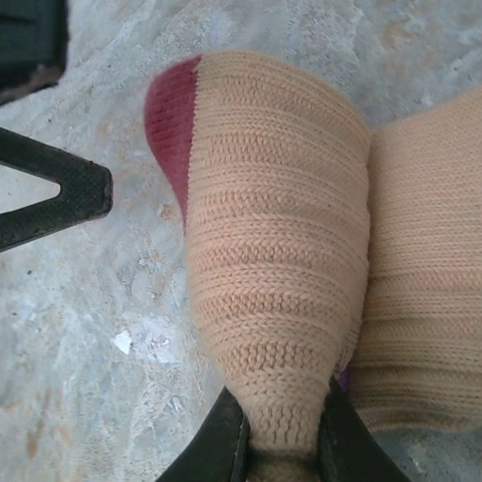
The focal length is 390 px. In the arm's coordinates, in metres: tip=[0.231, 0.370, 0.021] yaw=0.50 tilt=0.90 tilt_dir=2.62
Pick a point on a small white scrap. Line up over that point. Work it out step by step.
Small white scrap: pixel (124, 340)
Going straight down, the gripper lands at: (317, 381)
Offset right in the image ≈ -0.088 m
Offset up in the image ≈ 0.013 m
Image right, in the arm's axes = (cos(yaw), sin(yaw)) = (cos(0.50), sin(0.50)) = (0.878, 0.479)
Image up, in the arm's axes = (-sin(yaw), cos(yaw)) = (-0.479, 0.878)
Move = offset right · image right + offset up · image up = -0.088 · (0.878, 0.479) + 0.013 · (-0.479, 0.878) = (-0.083, -0.031) m
Goal = tip + move = (0.231, 0.370) + (-0.083, -0.031) = (0.148, 0.339) m
Length of the move = √((-0.083)² + (-0.031)²) = 0.089 m
Already lined up (within 0.02 m)? 0.089 ≥ 0.02, so no
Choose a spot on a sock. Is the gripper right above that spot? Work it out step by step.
Sock: pixel (260, 150)
Going straight down, the gripper lands at: (317, 381)
Offset right in the image ≈ 0.012 m, ignoring height (the point only appears left of the landing spot because of the viewpoint)
Offset up in the image ≈ 0.048 m
Image right, in the arm's axes = (cos(yaw), sin(yaw)) = (cos(0.50), sin(0.50)) = (0.878, 0.479)
Image up, in the arm's axes = (-sin(yaw), cos(yaw)) = (-0.479, 0.878)
Move = offset right · image right + offset up · image up = 0.012 · (0.878, 0.479) + 0.048 · (-0.479, 0.878) = (-0.012, 0.048) m
Goal = tip + move = (0.231, 0.370) + (-0.012, 0.048) = (0.219, 0.418) m
Length of the move = √((-0.012)² + 0.048²) = 0.049 m
Lined up (within 0.02 m)? 0.049 ≥ 0.02, so no
